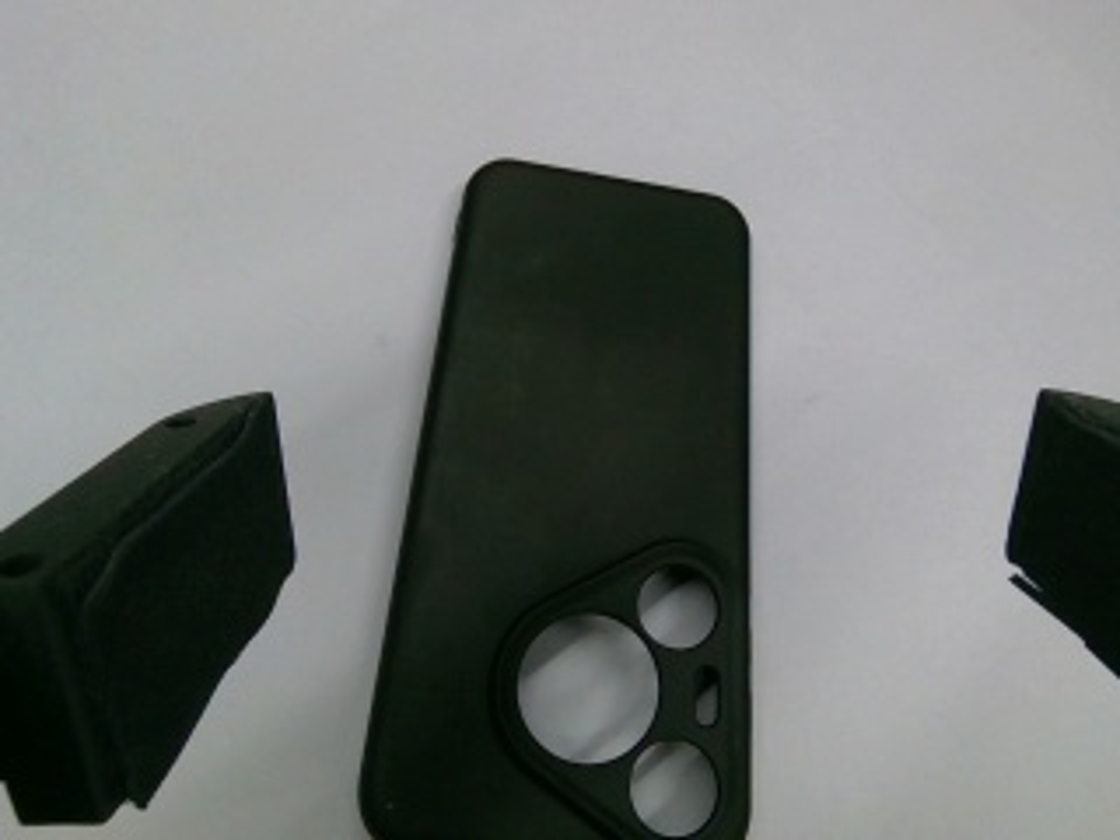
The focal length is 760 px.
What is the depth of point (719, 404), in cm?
18.8
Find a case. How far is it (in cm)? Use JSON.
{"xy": [586, 439], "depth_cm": 17.9}
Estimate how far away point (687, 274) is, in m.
0.201
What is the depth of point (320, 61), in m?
0.218
